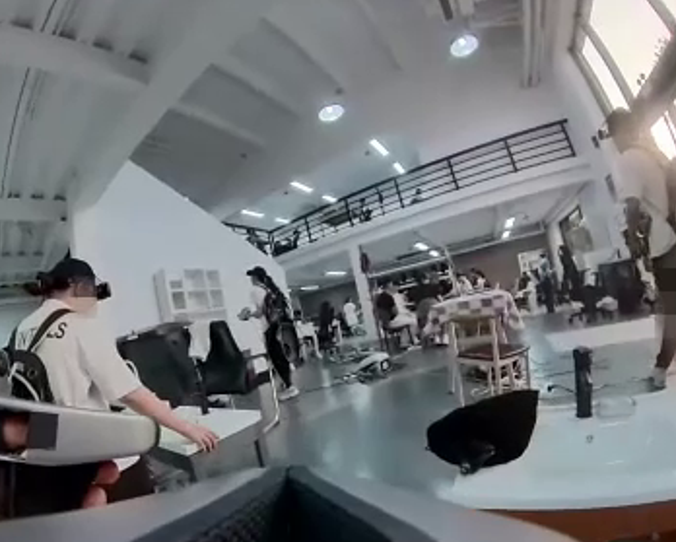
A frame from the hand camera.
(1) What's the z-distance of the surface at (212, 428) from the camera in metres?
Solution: about 1.10 metres
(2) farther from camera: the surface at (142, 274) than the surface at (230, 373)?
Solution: yes
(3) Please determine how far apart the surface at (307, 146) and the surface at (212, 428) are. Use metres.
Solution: about 7.09 metres
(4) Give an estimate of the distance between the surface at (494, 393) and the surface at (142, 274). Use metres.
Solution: about 3.96 metres
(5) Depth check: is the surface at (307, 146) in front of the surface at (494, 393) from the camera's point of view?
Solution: no
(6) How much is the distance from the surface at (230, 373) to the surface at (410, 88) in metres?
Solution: about 6.83 metres
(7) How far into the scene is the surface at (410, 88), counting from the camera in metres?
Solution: about 6.19 metres
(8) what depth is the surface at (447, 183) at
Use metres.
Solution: about 6.25 metres
